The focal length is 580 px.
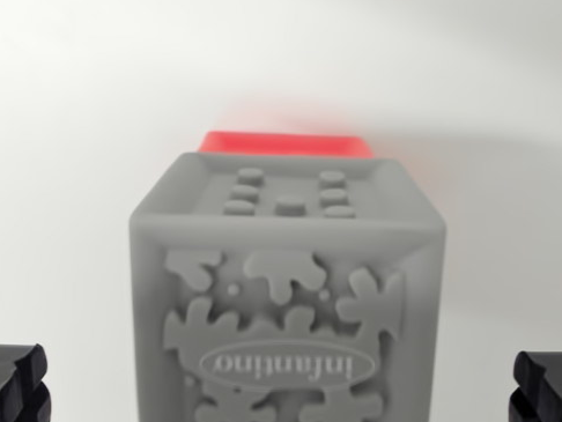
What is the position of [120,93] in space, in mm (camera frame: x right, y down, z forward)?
(-55, -40, 202)

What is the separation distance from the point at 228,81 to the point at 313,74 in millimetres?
29

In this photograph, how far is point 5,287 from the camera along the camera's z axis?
0.730 ft

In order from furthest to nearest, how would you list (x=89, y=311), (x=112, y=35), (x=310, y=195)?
1. (x=89, y=311)
2. (x=112, y=35)
3. (x=310, y=195)

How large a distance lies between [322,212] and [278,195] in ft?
0.045

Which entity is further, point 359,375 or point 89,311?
point 89,311

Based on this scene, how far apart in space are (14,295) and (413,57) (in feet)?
0.555

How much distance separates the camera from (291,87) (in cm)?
20.1

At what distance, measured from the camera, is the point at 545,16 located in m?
0.194

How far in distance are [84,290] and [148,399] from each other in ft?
0.398

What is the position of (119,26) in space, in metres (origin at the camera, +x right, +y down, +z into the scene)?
(-0.054, -0.061, 0.196)

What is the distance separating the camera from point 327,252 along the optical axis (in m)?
0.104

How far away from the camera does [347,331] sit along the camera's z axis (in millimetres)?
109

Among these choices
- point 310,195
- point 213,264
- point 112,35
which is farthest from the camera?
point 112,35

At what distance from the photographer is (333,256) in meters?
0.104

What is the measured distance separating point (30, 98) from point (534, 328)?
0.665ft

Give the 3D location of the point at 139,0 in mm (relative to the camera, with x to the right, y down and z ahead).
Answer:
(-46, -69, 194)

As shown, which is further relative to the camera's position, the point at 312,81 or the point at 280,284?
the point at 312,81

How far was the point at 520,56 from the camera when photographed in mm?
197

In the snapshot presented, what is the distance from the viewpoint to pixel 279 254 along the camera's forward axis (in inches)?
4.08

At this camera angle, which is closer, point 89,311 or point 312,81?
point 312,81

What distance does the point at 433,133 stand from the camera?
0.205m

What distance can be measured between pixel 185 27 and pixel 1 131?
7.4 centimetres
